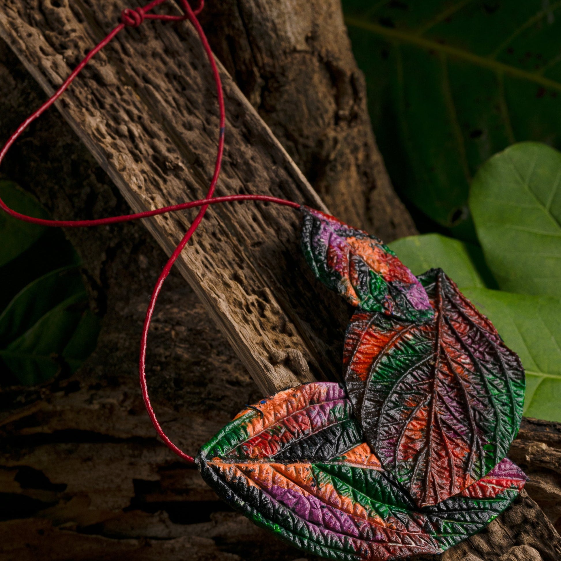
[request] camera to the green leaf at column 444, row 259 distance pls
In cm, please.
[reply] About 25.1 cm.
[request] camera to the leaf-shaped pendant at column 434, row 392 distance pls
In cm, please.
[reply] About 18.4 cm.
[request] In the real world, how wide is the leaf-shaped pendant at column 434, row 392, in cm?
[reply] About 5.4 cm.
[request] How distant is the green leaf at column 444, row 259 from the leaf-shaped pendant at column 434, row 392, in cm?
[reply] About 7.8 cm.
